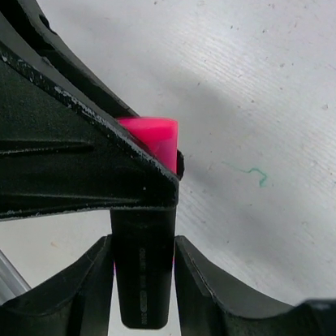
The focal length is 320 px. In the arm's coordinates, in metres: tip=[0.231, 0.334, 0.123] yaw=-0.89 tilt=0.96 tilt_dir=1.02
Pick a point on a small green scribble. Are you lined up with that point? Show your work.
Small green scribble: pixel (263, 177)
Where the gripper would land if lowered straight down: (142, 229)
Gap right in the image ≈ 0.043 m
Gap up in the image ≈ 0.028 m
Image right, in the arm's axes = (cos(yaw), sin(yaw)) = (cos(-0.89), sin(-0.89)) = (0.629, -0.777)
Image up, in the arm's axes = (-sin(yaw), cos(yaw)) = (0.777, 0.629)
Move = gap right · image right + gap up · image up = 0.043 · (0.629, -0.777) + 0.028 · (0.777, 0.629) = (0.049, -0.016) m
Goal = tip + move = (0.231, 0.334) + (0.049, -0.016) = (0.280, 0.318) m
Distance to move = √(0.049² + (-0.016)²) = 0.052 m
Lined up (within 0.02 m)? 0.052 ≥ 0.02, so no
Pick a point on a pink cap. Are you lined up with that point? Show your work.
Pink cap: pixel (157, 135)
Where the gripper would land if lowered straight down: (142, 229)
Gap right in the image ≈ 0.022 m
Gap up in the image ≈ 0.036 m
Image right, in the arm's axes = (cos(yaw), sin(yaw)) = (cos(-0.89), sin(-0.89)) = (0.629, -0.777)
Image up, in the arm's axes = (-sin(yaw), cos(yaw)) = (0.777, 0.629)
Move = gap right · image right + gap up · image up = 0.022 · (0.629, -0.777) + 0.036 · (0.777, 0.629) = (0.042, 0.006) m
Goal = tip + move = (0.231, 0.334) + (0.042, 0.006) = (0.273, 0.340) m
Distance to move = √(0.042² + 0.006²) = 0.042 m
Lined up (within 0.02 m)? 0.042 ≥ 0.02, so no
